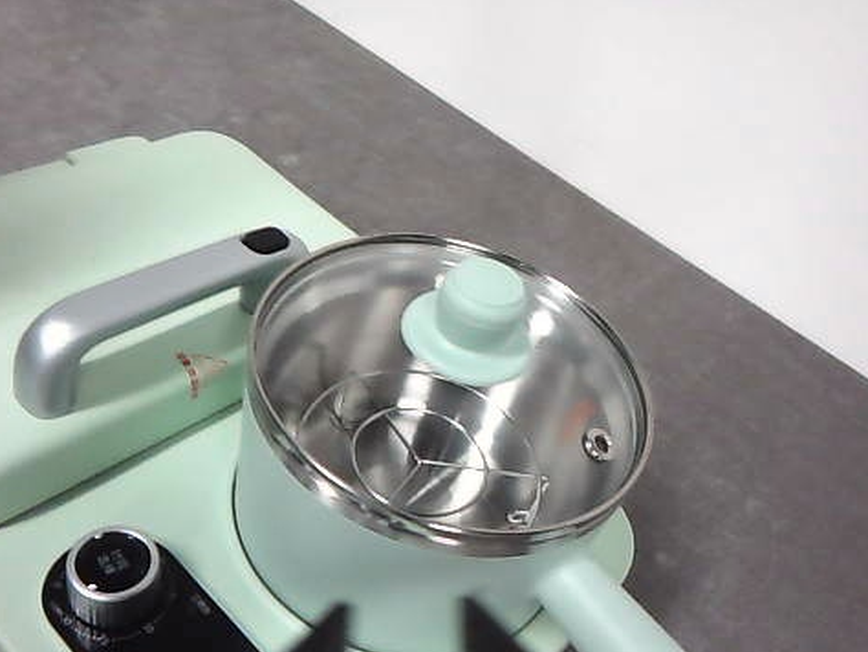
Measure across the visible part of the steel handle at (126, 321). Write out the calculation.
Actual size ≈ 13.2 cm
Opposite edges: (13, 384), (288, 233)
Apparent size = √((288 - 13)² + (384 - 233)²) = 314 px
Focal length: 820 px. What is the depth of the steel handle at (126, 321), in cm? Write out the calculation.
Depth = focal length · actual size / apparent size = 820 · 13.2 / 314 = 34.5 cm
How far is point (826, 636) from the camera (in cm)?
45.3
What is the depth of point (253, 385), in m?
0.287
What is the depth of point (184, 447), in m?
0.371
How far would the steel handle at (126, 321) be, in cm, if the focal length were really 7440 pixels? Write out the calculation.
Depth = focal length · actual size / apparent size = 7440 · 13.2 / 314 = 312.8 cm
